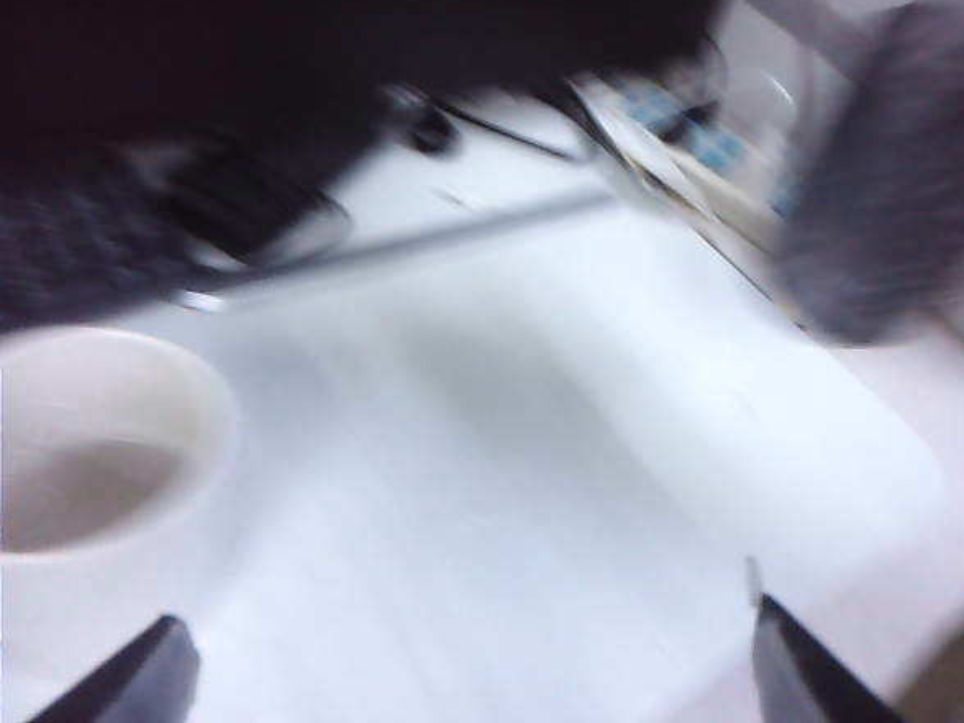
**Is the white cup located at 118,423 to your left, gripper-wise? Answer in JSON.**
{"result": true}

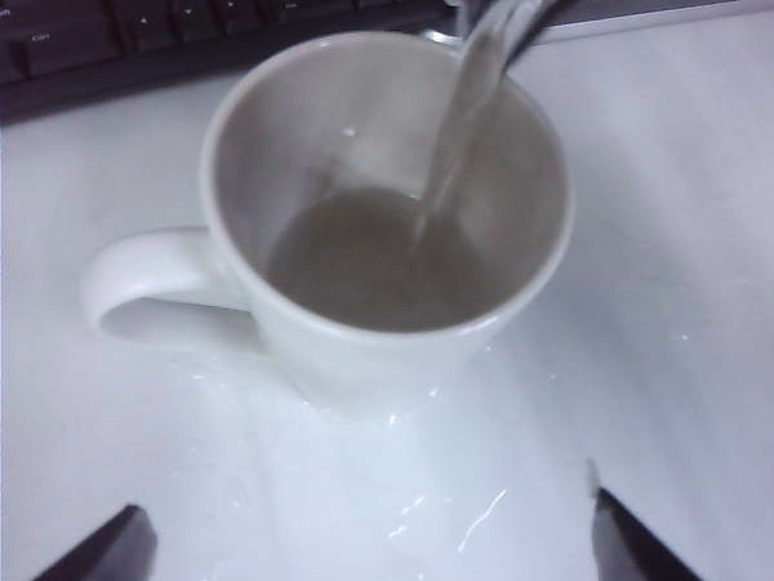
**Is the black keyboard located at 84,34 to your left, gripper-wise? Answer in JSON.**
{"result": true}

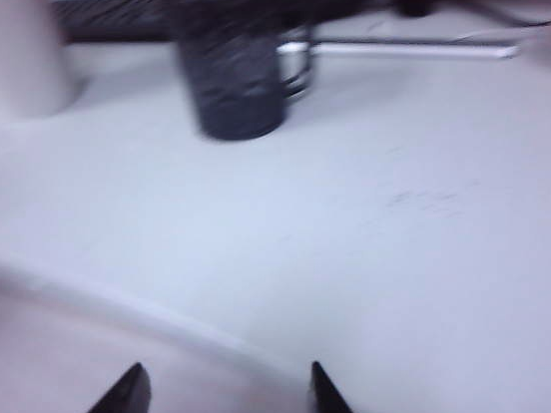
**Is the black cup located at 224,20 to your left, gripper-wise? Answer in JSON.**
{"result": true}

